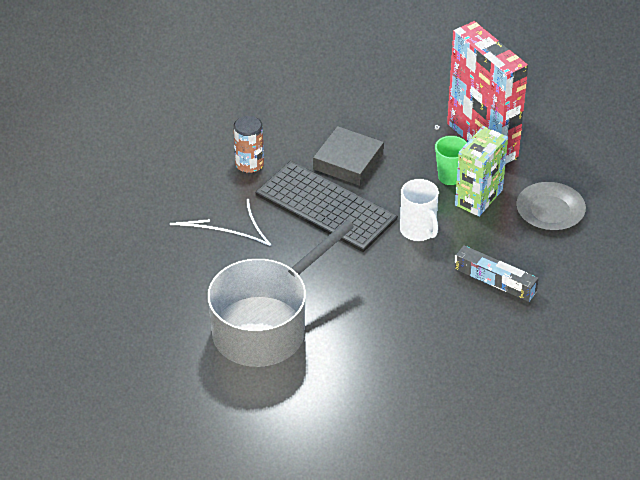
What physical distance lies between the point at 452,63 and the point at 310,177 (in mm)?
415

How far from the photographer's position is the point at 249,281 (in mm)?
3614

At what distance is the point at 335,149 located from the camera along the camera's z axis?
3924 mm

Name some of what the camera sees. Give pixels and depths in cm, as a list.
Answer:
- mug (419, 210): 370.5 cm

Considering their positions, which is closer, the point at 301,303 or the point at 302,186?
the point at 301,303

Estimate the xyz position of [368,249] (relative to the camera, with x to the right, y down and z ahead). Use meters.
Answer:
(0.106, 0.021, 3.753)

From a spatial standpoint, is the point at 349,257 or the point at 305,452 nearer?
the point at 305,452

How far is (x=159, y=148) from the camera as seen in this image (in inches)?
156.89

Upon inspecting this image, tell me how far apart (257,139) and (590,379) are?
36.75 inches

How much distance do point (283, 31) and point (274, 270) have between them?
91.3 cm

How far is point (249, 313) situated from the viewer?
3617 mm

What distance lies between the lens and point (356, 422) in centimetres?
341.6

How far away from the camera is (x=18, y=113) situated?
407.3cm

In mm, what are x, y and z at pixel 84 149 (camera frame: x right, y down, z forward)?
(-547, -210, 3983)

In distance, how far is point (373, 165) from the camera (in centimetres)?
393.1

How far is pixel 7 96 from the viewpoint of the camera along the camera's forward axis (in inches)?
162.07

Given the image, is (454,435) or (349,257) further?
(349,257)

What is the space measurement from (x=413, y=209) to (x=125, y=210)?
25.65 inches
